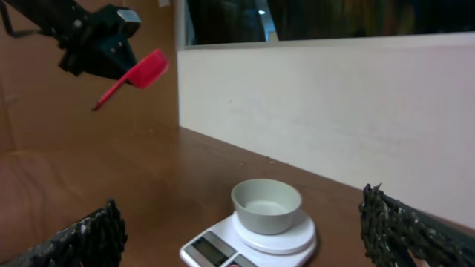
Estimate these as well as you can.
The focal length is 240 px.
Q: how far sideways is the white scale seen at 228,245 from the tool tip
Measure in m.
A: 0.013 meters to the left, roughly.
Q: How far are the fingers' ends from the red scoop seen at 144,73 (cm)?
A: My estimate: 28.8 centimeters.
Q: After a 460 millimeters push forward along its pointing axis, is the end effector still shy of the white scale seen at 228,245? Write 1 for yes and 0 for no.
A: 0
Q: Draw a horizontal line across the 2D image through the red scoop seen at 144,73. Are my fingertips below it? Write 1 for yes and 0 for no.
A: 1.
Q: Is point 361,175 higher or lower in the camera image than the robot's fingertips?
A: Point 361,175 is higher in the camera image.
